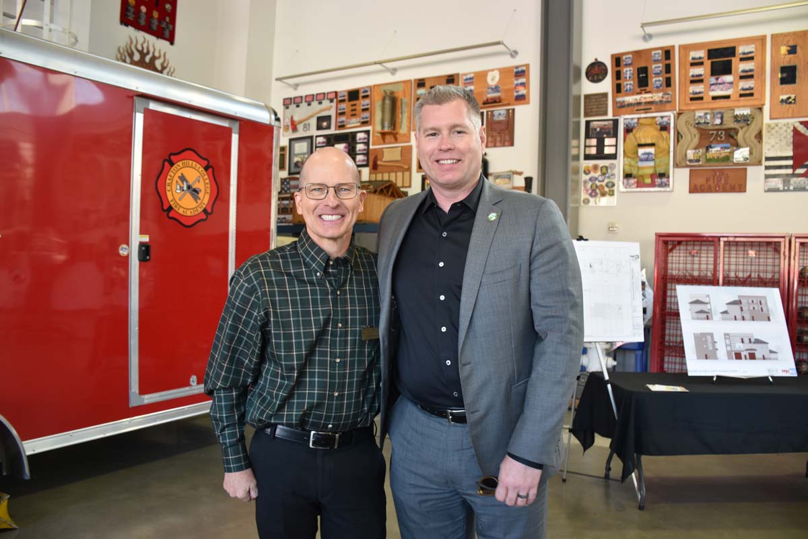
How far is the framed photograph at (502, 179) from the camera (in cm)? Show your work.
Endpoints: (488, 179), (513, 179)
Real span ≈ 28.5 cm
Apparent span = 513 - 488 = 25 px
Focal length ≈ 600 px
Distance from the camera = focal length * real span / apparent span = 600 * 28.5 / 25 = 684.0 cm
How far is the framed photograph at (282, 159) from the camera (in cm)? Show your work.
Endpoints: (283, 145), (282, 170)
Real span ≈ 35.9 cm
Apparent span = sqrt((283 - 282)^2 + (170 - 145)^2) = 25 px
Distance from the camera = focal length * real span / apparent span = 600 * 35.9 / 25 = 861.6 cm
